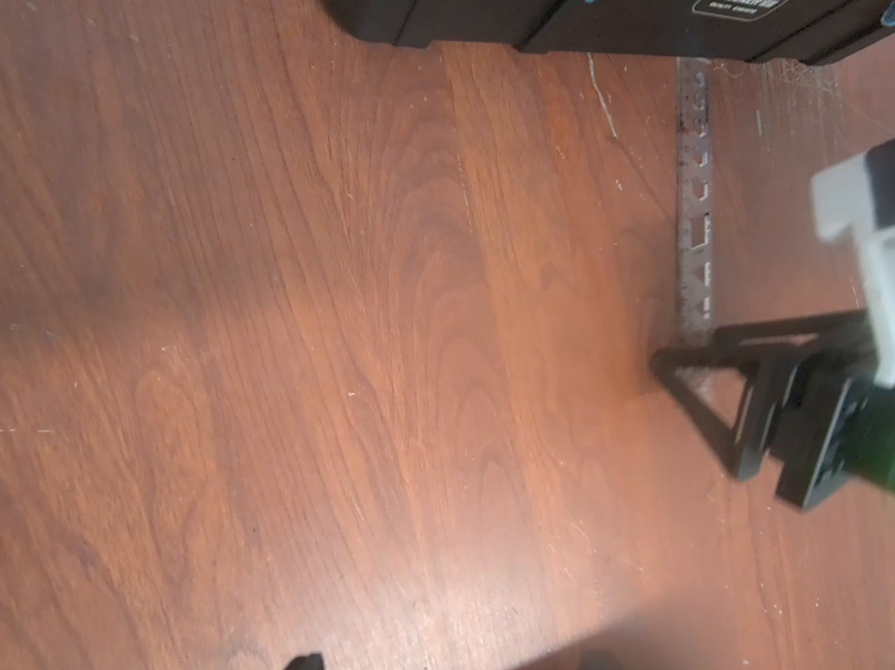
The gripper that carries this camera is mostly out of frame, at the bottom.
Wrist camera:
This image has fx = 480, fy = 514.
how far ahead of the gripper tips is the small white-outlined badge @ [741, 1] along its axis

0.236 m

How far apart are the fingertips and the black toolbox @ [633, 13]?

0.279 m

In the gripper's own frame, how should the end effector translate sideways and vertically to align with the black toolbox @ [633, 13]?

right by 0.087 m and up by 0.139 m

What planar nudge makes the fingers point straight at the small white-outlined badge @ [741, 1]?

right by 0.144 m and up by 0.145 m

